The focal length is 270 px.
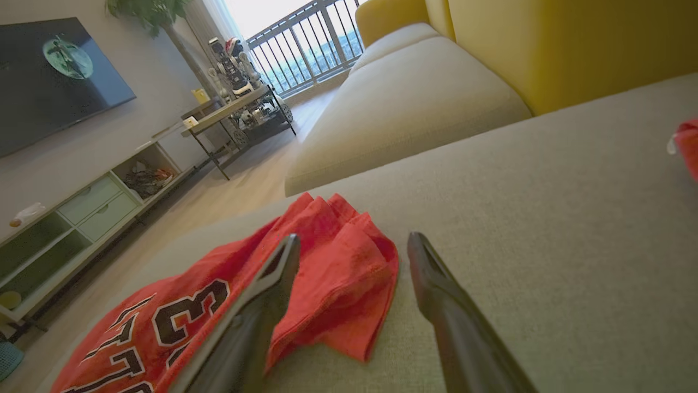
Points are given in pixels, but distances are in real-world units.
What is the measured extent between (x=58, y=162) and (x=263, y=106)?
60.01 inches

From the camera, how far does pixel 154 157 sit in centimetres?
208.5

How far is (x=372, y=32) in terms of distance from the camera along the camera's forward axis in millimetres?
2077

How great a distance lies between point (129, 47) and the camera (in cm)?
222.3

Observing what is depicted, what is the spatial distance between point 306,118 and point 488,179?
2.295 meters

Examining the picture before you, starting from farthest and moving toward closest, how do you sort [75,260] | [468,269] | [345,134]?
1. [75,260]
2. [345,134]
3. [468,269]

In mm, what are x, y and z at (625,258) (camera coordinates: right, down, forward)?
(162, 38, 152)

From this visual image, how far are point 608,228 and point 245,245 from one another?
312mm

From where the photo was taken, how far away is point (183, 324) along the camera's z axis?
230mm

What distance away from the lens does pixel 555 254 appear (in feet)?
0.567

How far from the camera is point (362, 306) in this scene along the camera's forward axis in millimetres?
197

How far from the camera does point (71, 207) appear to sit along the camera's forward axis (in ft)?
4.968

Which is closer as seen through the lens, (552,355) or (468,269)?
(552,355)

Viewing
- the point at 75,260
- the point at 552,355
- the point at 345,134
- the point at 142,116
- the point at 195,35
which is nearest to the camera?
the point at 552,355

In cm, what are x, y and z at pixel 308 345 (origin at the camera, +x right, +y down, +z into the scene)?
(-2.9, 11.1, 19.6)

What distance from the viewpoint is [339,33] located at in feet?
9.134

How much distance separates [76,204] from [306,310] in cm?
208.6

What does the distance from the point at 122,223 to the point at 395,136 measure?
195.6 centimetres

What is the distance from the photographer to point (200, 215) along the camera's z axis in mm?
1623

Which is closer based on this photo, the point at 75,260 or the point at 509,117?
the point at 509,117

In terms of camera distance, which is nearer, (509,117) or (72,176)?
(509,117)

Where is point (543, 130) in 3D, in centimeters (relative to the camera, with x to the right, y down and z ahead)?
(21.4, -6.9, 29.2)

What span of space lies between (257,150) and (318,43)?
1461 millimetres
